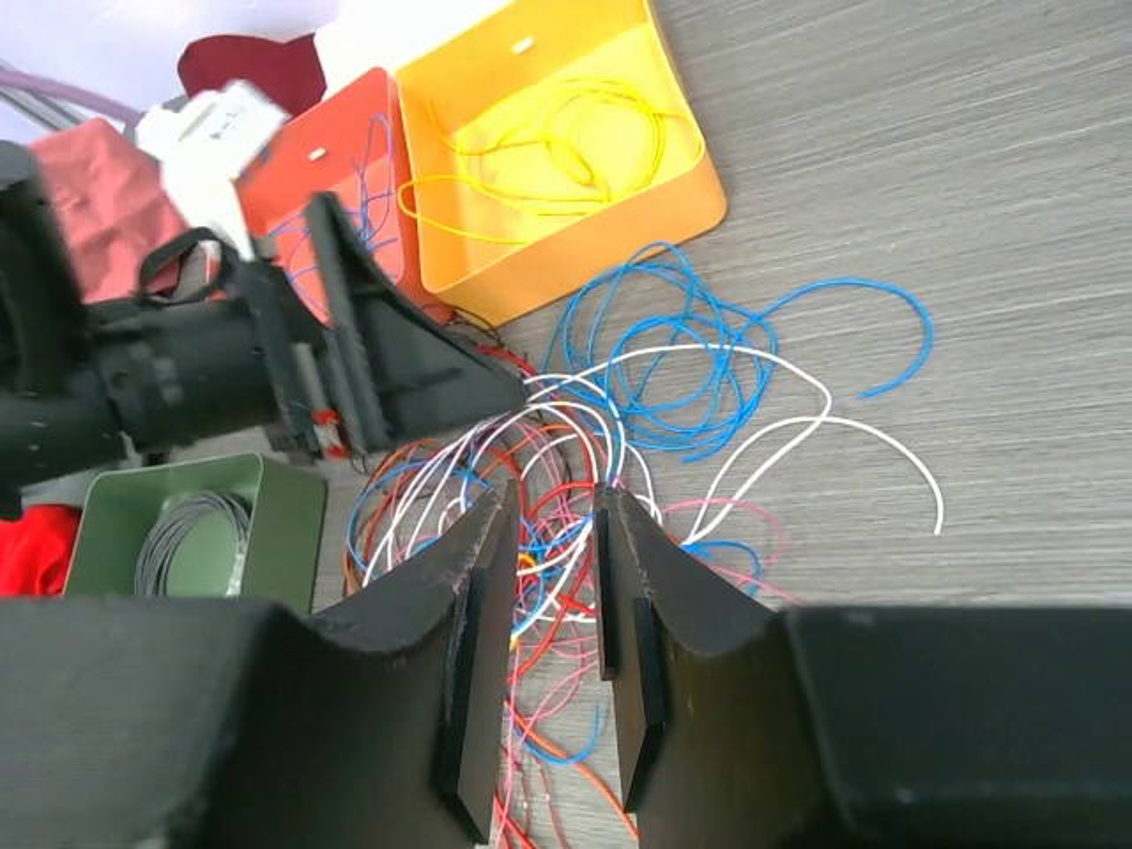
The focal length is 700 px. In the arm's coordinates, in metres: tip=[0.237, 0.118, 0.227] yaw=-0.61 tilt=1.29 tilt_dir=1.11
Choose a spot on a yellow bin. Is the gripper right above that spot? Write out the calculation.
Yellow bin: at (527, 52)
Spot straight below the gripper: (769, 614)
Offset right in the image ≈ -0.123 m
Offset up in the image ≈ 0.390 m
Image right, in the arm's axes = (cos(yaw), sin(yaw)) = (cos(-0.61), sin(-0.61)) = (0.820, -0.573)
Image up, in the arm's axes = (-sin(yaw), cos(yaw)) = (0.573, 0.820)
Move = offset right × image right + offset up × image up = -0.123 × (0.820, -0.573) + 0.390 × (0.573, 0.820) = (0.123, 0.390) m
Goal = tip + move = (0.237, 0.118) + (0.123, 0.390) = (0.360, 0.508) m
Length of the move = √(0.123² + 0.390²) = 0.409 m
Lined up (within 0.02 m)? 0.409 ≥ 0.02, so no
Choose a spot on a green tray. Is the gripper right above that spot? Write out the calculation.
Green tray: at (285, 496)
Spot straight below the gripper: (769, 614)
Offset right in the image ≈ -0.289 m
Offset up in the image ≈ 0.081 m
Image right, in the arm's axes = (cos(yaw), sin(yaw)) = (cos(-0.61), sin(-0.61)) = (0.820, -0.573)
Image up, in the arm's axes = (-sin(yaw), cos(yaw)) = (0.573, 0.820)
Move = offset right × image right + offset up × image up = -0.289 × (0.820, -0.573) + 0.081 × (0.573, 0.820) = (-0.191, 0.232) m
Goal = tip + move = (0.237, 0.118) + (-0.191, 0.232) = (0.046, 0.350) m
Length of the move = √((-0.191)² + 0.232²) = 0.301 m
Lined up (within 0.02 m)? 0.301 ≥ 0.02, so no
